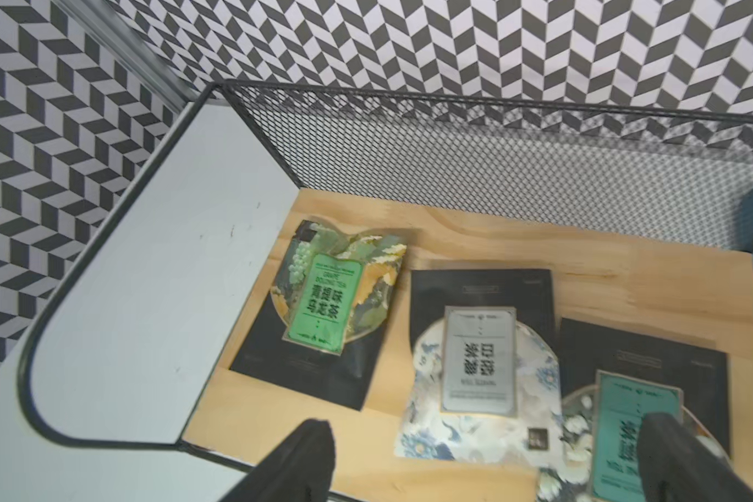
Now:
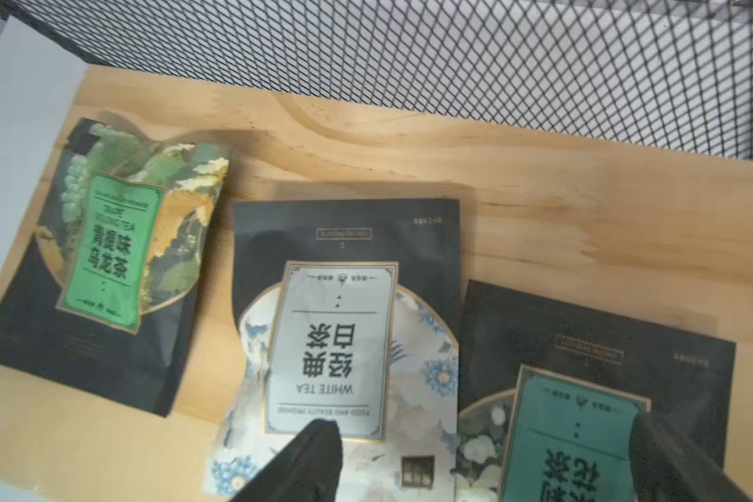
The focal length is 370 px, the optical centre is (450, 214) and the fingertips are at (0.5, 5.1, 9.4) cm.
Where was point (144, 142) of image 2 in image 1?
[342, 235]
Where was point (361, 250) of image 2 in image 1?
[492, 299]
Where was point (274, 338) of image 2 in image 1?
[444, 351]
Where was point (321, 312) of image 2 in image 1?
[471, 336]
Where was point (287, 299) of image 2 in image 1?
[449, 328]
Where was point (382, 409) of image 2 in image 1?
[513, 397]
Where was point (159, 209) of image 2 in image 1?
[362, 274]
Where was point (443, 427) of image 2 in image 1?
[552, 410]
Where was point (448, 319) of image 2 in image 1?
[549, 342]
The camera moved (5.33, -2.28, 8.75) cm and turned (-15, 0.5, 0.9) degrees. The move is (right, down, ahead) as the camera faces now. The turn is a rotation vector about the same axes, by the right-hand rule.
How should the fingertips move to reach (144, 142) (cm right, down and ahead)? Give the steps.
Same point in image 1: (342, 235)
Lens distortion: small
Without the rotation = (342, 235) rotated by (15, -0.5, -0.9) degrees = (336, 139)
Shift in x = 336 - 144 = 192 px
Pixels from centre = 336 - 450 = -114 px
Depth = (focal length · move right - pixels from centre · move ahead) / shift = (370 · 5.33 - (-114) · 8.75) / 192 = (1972.1 - (-997.5)) / 192 = 2969.6 / 192 = 15.5 cm
Right of the camera ≈ -12.9 cm
Down from the camera ≈ -2.8 cm
Offset = (right, down, depth) - fingertips = (-12.9, -2.8, 15.5) - (0.5, 5.1, 9.4) = (-13.4, -7.9, 6.1) cm
Would the fingertips close on that exact spot? no
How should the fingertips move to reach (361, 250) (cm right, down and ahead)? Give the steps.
Same point in image 1: (492, 299)
Lens distortion: small
Without the rotation = (492, 299) rotated by (15, -0.5, -0.9) degrees = (488, 200)
Shift in x = 488 - 361 = 127 px
Pixels from centre = 488 - 450 = 38 px
Depth = (focal length · move right - pixels from centre · move ahead) / shift = (370 · 5.33 - 38 · 8.75) / 127 = (1972.1 - 332.5) / 127 = 1639.6 / 127 = 12.9 cm
Right of the camera = (x - centre x) · depth / focal length = (361 - 450) · 12.9 / 370 = -3.1 cm
Down from the camera = (y - centre y) · depth / focal length = (250 - 214) · 12.9 / 370 = 1.3 cm
Offset = (right, down, depth) - fingertips = (-3.1, 1.3, 12.9) - (0.5, 5.1, 9.4) = (-3.6, -3.8, 3.5) cm
Would the fingertips close on that exact spot? no
